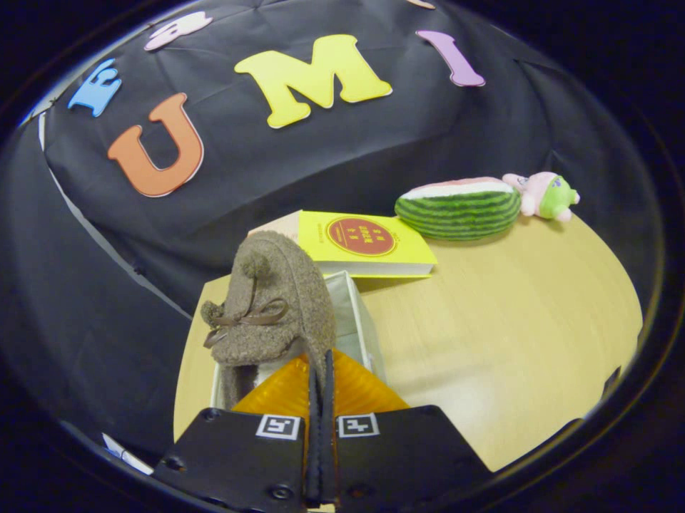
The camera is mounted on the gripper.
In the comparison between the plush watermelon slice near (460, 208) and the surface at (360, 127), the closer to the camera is the plush watermelon slice near (460, 208).
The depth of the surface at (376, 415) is 0.066 meters.
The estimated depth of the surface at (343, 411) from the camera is 0.077 meters.
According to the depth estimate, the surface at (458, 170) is 0.620 meters from the camera.
